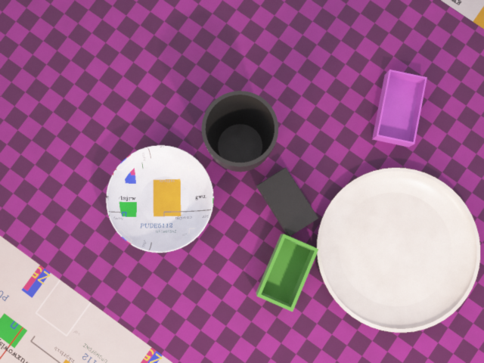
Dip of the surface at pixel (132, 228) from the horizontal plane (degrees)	46
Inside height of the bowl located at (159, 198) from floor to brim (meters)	0.043
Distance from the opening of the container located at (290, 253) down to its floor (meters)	0.040
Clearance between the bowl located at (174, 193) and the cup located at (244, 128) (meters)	0.018
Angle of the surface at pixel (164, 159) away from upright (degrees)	44
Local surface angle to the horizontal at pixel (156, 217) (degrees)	0
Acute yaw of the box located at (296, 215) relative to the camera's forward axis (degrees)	33
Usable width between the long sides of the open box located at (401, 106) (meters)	0.046
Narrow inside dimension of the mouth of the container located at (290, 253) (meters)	0.040
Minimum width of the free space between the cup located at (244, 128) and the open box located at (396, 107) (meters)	0.140
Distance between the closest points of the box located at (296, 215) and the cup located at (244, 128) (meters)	0.020
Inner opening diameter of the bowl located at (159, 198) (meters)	0.131
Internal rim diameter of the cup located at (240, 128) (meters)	0.077
